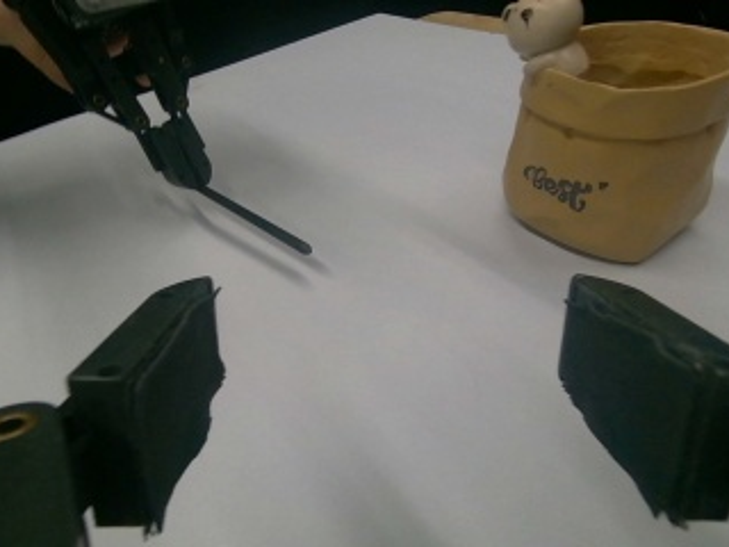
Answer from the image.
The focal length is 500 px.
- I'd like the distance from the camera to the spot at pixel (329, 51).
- Somewhere near 21.0 inches.
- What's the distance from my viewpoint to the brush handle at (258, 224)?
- The camera is 10.6 inches from the brush handle at (258, 224).
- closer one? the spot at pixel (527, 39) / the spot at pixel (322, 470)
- The spot at pixel (322, 470) is nearer.
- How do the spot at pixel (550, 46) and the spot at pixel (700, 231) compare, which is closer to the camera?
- The spot at pixel (550, 46) is nearer.
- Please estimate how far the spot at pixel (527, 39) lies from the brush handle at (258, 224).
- They're about 6.2 inches apart.
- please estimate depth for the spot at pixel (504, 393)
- I'd say 6.9 inches.
